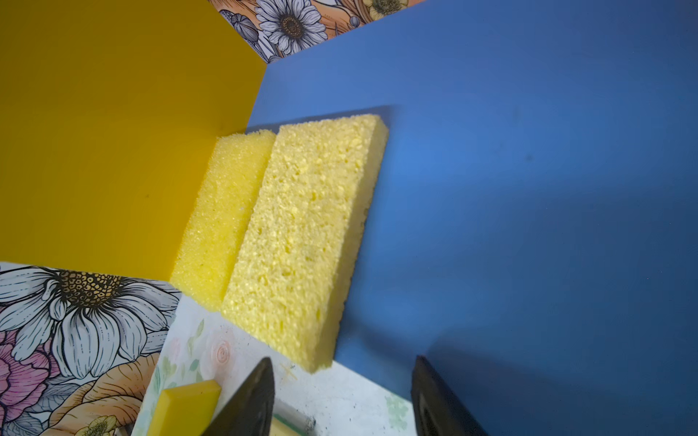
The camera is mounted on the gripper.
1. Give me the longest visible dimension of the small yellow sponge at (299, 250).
My estimate is 120 mm.
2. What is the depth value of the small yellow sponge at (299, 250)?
About 130 mm from the camera.
